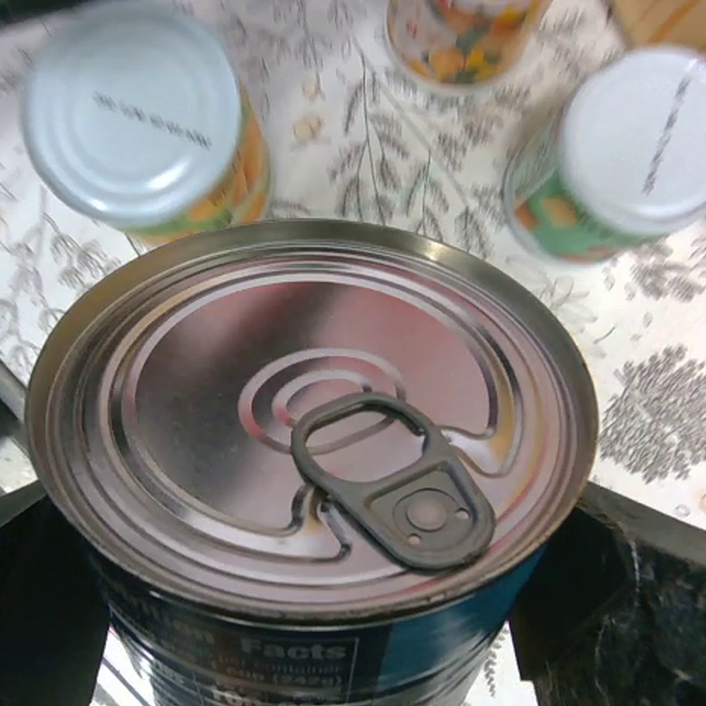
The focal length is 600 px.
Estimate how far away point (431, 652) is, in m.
0.076
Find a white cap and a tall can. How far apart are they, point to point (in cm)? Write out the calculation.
White cap: pixel (653, 143), depth ≈ 20.6 cm
Tall can: pixel (455, 44), depth ≈ 23.7 cm
Difference across the image ≈ 8.1 cm
Depth difference = 23.7 - 20.6 = 3.1 cm
Total distance = √(difference across the image² + depth difference²) = √(8.1² + 3.1²) = 8.7 cm
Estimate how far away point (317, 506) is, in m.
0.077
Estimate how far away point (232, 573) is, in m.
0.070
